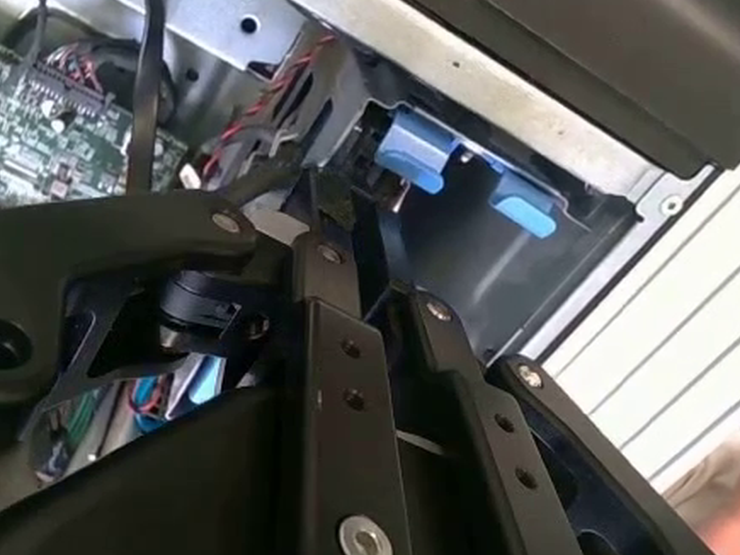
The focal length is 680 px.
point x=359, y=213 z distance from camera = 15.6 centimetres
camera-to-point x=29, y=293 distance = 7.3 centimetres
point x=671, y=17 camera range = 13.3 centimetres
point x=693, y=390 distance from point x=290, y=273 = 38.7 centimetres
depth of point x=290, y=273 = 11.1 centimetres
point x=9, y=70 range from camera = 26.2 centimetres
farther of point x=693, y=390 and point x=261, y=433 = point x=693, y=390
